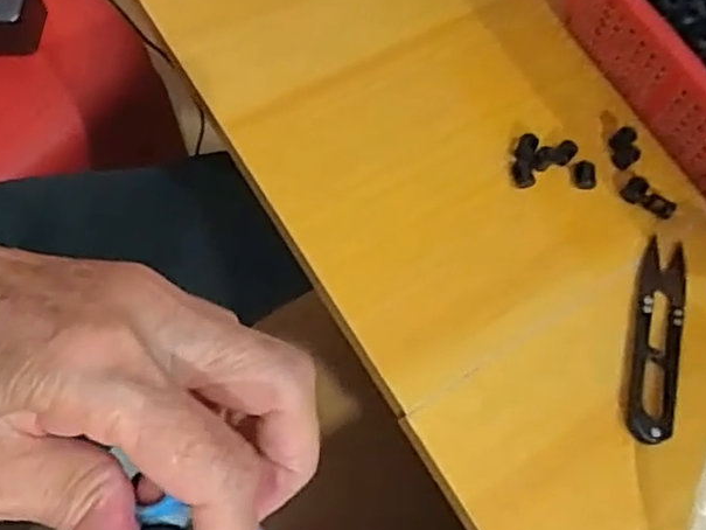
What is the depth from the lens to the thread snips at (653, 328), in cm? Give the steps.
Opposite edges: (658, 239), (637, 442)
Physical span across the line of sight ≈ 9.5 cm
Span in the image = √((658 - 637)² + (442 - 239)²) = 204 px
Focal length ≈ 720 px
Depth = focal length × physical span / span in the image = 720 × 9.5 / 204 = 33.5 cm
